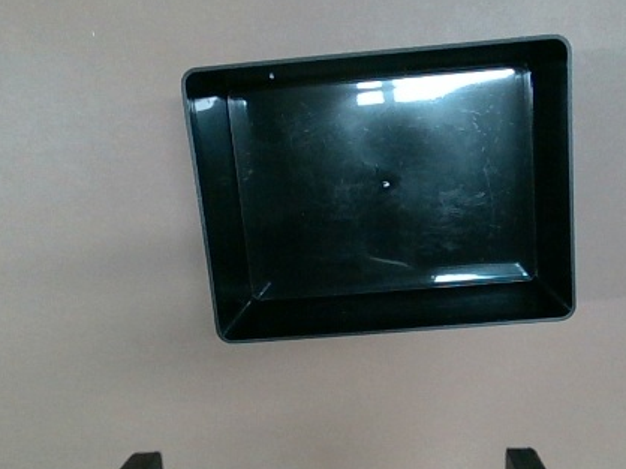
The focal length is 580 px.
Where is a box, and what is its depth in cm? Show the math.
Position in the image: (402, 315)
Edges: (200, 204), (570, 176)
Apparent size = √((570 − 200)² + (204 − 176)²) = 371 px
Real size ≈ 32.9 cm
Depth = focal length × real size / apparent size = 580 × 32.9 / 371 = 51.4 cm
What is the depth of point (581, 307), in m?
0.61
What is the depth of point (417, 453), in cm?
65.5
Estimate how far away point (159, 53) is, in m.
0.58
